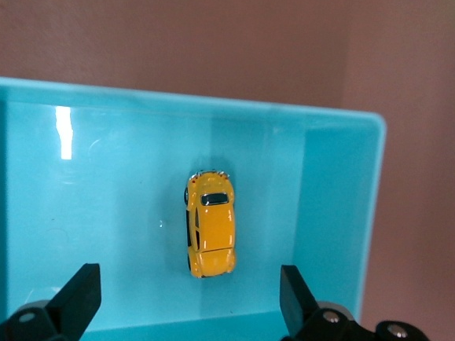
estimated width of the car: 44 mm
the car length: 96 mm
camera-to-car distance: 271 mm
